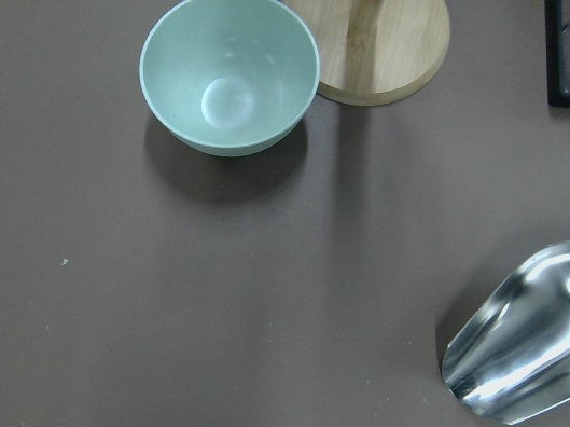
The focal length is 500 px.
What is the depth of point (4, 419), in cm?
37.0
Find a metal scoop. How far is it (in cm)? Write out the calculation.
Position in the image: (522, 358)
Edges: (519, 266), (519, 422)
Size in the image = 422 - 266 = 156 px
Actual size ~ 10.8 cm
Distance from the camera = focal length * actual size / size in the image = 500 * 10.8 / 156 = 34.6 cm
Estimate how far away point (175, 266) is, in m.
0.394
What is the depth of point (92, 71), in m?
0.436
